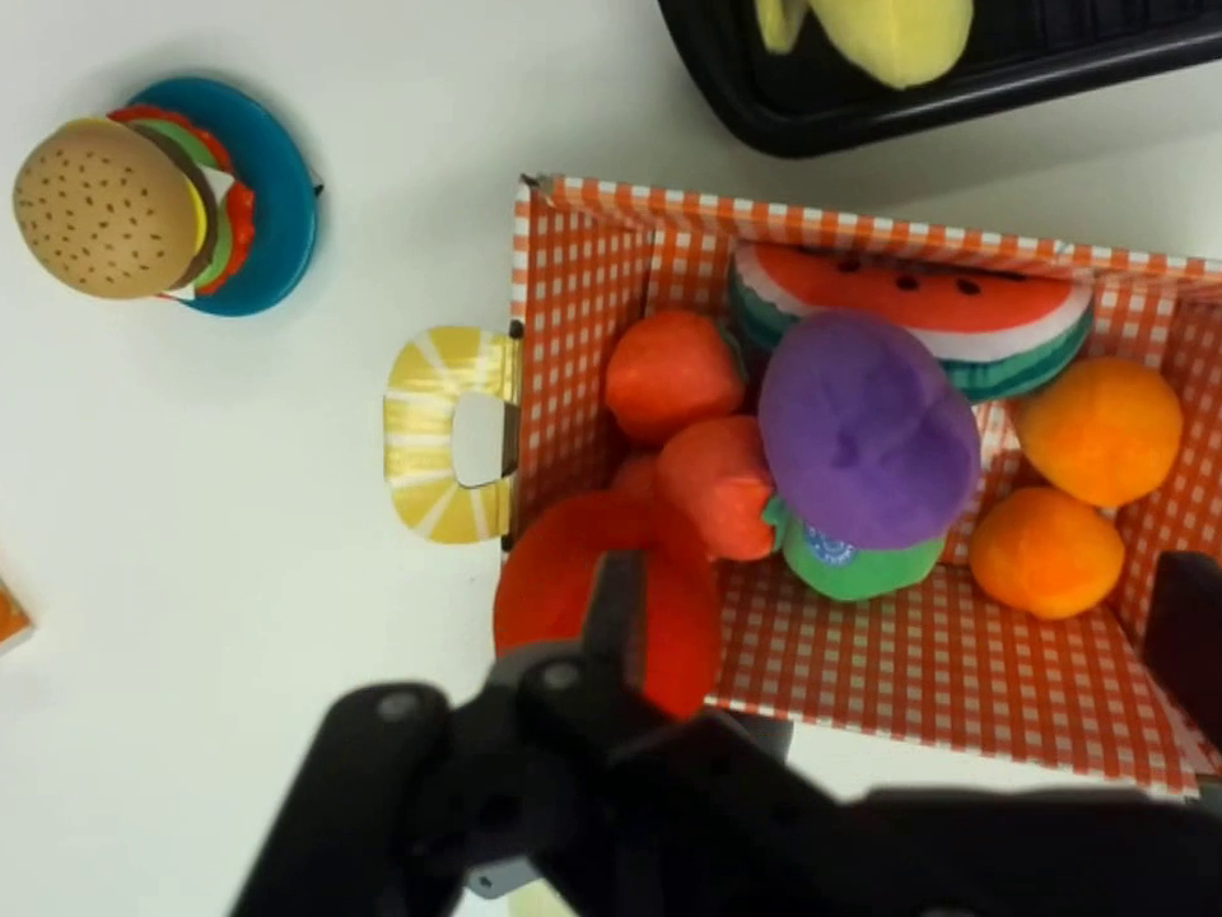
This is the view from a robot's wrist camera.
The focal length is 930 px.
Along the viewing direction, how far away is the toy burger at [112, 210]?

34.7 centimeters

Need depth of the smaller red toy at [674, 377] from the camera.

33.9 centimeters

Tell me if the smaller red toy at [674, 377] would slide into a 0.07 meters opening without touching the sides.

Yes

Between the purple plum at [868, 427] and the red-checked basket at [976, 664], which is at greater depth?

The red-checked basket

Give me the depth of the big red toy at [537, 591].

28.7 centimeters

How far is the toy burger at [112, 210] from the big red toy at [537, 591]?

22.3 centimeters

